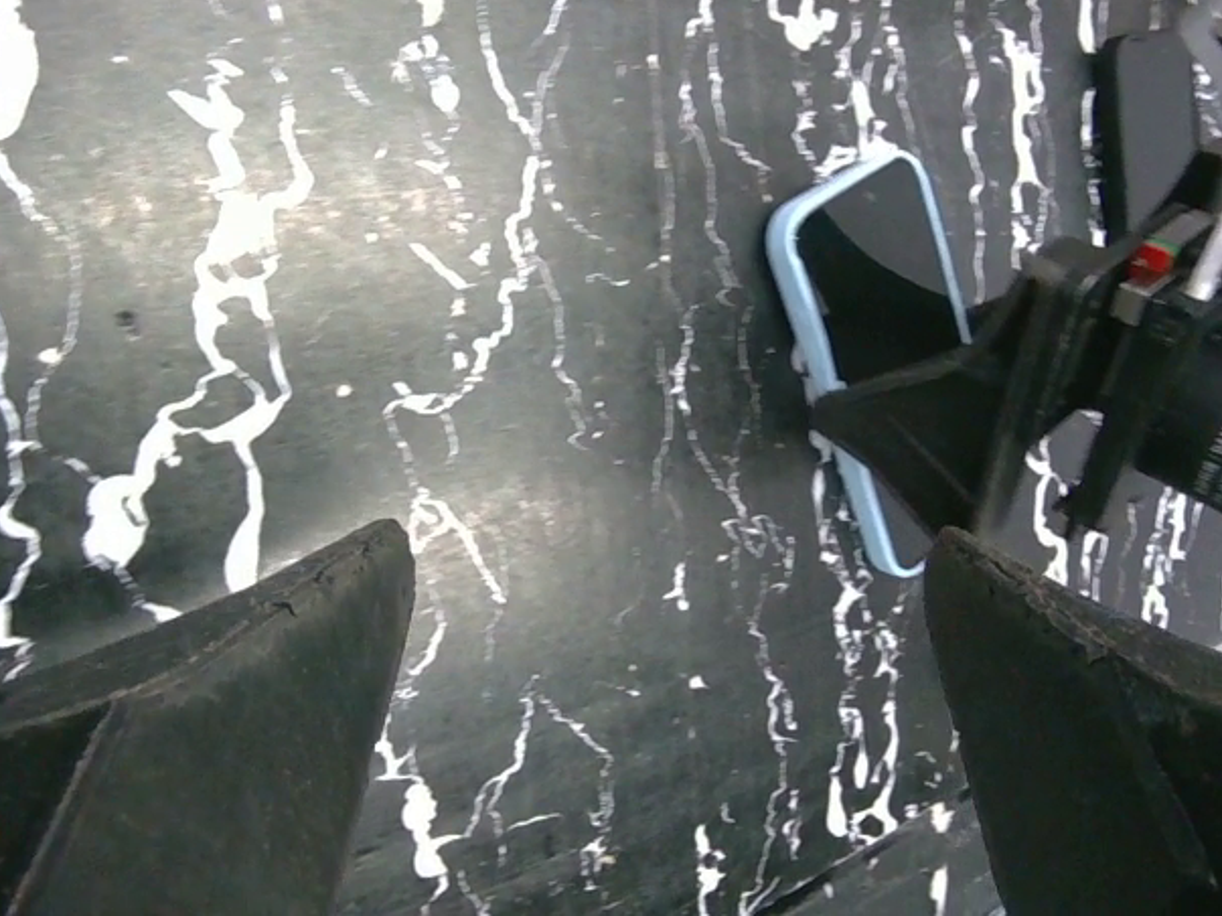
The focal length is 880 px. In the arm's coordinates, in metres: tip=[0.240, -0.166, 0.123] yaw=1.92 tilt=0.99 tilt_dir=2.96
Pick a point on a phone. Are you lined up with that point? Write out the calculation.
Phone: pixel (876, 298)
Spot straight below the gripper: (426, 480)
Error right in the picture ~ 0.155 m
Error up in the picture ~ 0.054 m
Picture right, in the arm's axes = (cos(yaw), sin(yaw)) = (cos(1.92), sin(1.92)) = (-0.342, 0.940)
Picture up, in the arm's axes = (-sin(yaw), cos(yaw)) = (-0.940, -0.342)
Move = error right * picture right + error up * picture up = 0.155 * (-0.342, 0.940) + 0.054 * (-0.940, -0.342) = (-0.104, 0.127) m
Goal = tip + move = (0.240, -0.166) + (-0.104, 0.127) = (0.136, -0.039) m
Distance to move = sqrt((-0.104)**2 + 0.127**2) = 0.164 m
Lined up (within 0.02 m)? 0.164 >= 0.02, so no
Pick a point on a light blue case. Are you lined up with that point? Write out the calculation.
Light blue case: pixel (793, 282)
Spot straight below the gripper: (426, 480)
Error right in the picture ~ 0.118 m
Error up in the picture ~ 0.058 m
Picture right, in the arm's axes = (cos(yaw), sin(yaw)) = (cos(1.92), sin(1.92)) = (-0.342, 0.940)
Picture up, in the arm's axes = (-sin(yaw), cos(yaw)) = (-0.940, -0.342)
Move = error right * picture right + error up * picture up = 0.118 * (-0.342, 0.940) + 0.058 * (-0.940, -0.342) = (-0.095, 0.091) m
Goal = tip + move = (0.240, -0.166) + (-0.095, 0.091) = (0.145, -0.075) m
Distance to move = sqrt((-0.095)**2 + 0.091**2) = 0.132 m
Lined up (within 0.02 m)? 0.132 >= 0.02, so no
